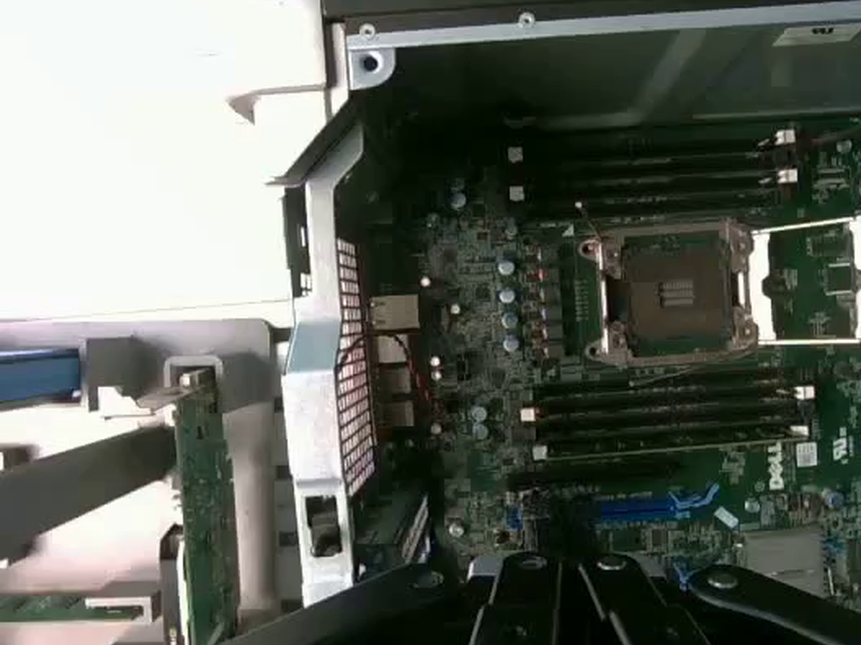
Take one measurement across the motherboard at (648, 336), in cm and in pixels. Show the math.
Actual span ≈ 23.3 cm
Edges: (648, 129), (648, 554)
Span in pixels = 554 - 129 = 425 px
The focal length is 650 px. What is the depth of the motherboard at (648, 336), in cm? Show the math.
Distance from the camera = focal length · actual span / span in pixels = 650 · 23.3 / 425 = 35.6 cm
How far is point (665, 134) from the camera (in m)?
0.35
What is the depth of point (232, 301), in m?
0.37
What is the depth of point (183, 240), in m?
0.37
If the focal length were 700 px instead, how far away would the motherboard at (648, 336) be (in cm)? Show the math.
Distance from the camera = focal length · actual span / span in pixels = 700 · 23.3 / 425 = 38.4 cm
